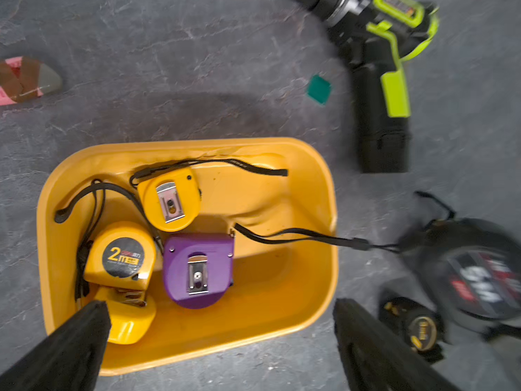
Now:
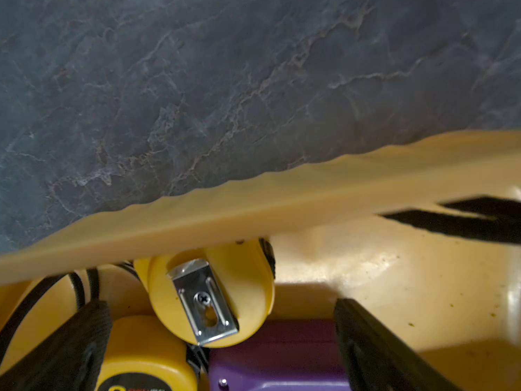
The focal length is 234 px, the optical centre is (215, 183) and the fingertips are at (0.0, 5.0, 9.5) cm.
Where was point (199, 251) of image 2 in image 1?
[172, 180]
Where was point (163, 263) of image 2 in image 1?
[154, 184]
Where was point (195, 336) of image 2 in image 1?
[164, 219]
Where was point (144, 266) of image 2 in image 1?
[144, 186]
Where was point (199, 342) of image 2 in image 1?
[165, 223]
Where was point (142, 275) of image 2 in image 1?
[141, 191]
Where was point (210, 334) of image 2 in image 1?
[172, 217]
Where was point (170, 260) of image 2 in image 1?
[158, 182]
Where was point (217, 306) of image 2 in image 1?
[176, 205]
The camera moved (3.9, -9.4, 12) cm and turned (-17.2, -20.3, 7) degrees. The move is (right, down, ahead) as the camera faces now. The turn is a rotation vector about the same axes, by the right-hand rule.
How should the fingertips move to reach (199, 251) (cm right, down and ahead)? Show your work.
In image 1: (172, 180)
Lens distortion: small
Without the rotation = (172, 180) rotated by (17.2, 20.3, -7) degrees = (252, 107)
Parallax in y = 107 − 251 = -144 px
Pixels from centre = 107 − 183 = -76 px
Depth = (focal length × move down − pixels from centre × move ahead) ÷ parallax = (234 × (-9.4) − (-76) × 12) ÷ (-144) = (-2199.6 − (-912)) ÷ (-144) = -1287.6 ÷ (-144) = 8.9 cm
Right of the camera ≈ -0.6 cm
Down from the camera ≈ 2.4 cm
Offset = (right, down, depth) − fingertips = (-0.6, 2.4, 8.9) − (0.0, 5.0, 9.5) = (-0.6, -2.6, -0.6) cm
Would closing now pinch that exact spot? no
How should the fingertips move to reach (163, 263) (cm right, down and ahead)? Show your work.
In image 1: (154, 184)
Lens distortion: small
Without the rotation = (154, 184) rotated by (17.2, 20.3, -7) degrees = (234, 115)
Parallax in y = 115 − 263 = -148 px
Pixels from centre = 115 − 183 = -68 px
Depth = (focal length × move down − pixels from centre × move ahead) ÷ parallax = (234 × (-9.4) − (-68) × 12) ÷ (-148) = (-2199.6 − (-816)) ÷ (-148) = -1383.6 ÷ (-148) = 9.3 cm
Right of the camera ≈ -2.0 cm
Down from the camera ≈ 3.0 cm
Offset = (right, down, depth) − fingertips = (-2.0, 3.0, 9.3) − (0.0, 5.0, 9.5) = (-2.0, -2.0, -0.2) cm
Would closing now pinch that exact spot? no
